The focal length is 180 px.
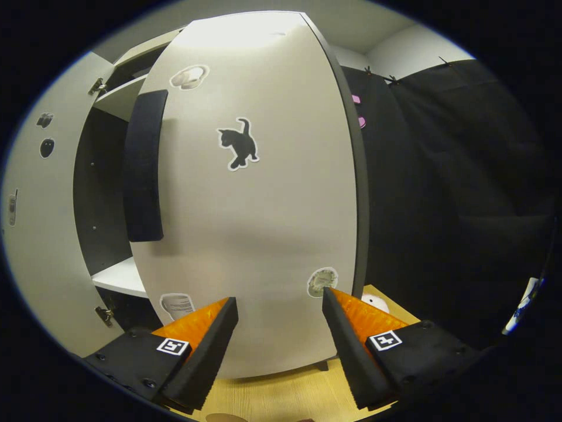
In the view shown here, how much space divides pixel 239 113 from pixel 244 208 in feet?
0.37

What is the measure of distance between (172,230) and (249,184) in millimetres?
89

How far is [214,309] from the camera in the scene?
106 millimetres

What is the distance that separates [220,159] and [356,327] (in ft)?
0.61

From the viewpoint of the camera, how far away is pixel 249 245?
0.17 meters

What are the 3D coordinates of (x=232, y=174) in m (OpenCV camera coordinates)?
(-0.045, -0.039, 0.157)

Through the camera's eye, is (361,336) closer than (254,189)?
Yes

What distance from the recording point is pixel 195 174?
0.15 metres

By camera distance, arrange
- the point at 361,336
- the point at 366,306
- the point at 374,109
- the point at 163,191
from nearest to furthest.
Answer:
the point at 361,336 < the point at 366,306 < the point at 163,191 < the point at 374,109

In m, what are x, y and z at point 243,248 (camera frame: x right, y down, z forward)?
(-0.036, 0.040, 0.165)

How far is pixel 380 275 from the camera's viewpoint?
66.5 centimetres

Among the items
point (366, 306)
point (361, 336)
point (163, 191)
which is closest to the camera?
point (361, 336)

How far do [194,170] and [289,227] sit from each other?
0.367ft

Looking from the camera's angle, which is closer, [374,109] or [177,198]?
[177,198]

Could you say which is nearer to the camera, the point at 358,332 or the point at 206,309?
the point at 358,332

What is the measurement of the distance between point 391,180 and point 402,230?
0.26 m

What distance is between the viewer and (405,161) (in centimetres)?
61.9

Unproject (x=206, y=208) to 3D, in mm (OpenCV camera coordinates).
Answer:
(-68, -3, 153)

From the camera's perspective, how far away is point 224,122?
14.8cm

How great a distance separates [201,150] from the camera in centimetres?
14.6

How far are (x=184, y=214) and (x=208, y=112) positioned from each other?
12.2 cm

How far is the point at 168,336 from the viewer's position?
0.06 m

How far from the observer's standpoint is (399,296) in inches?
25.84
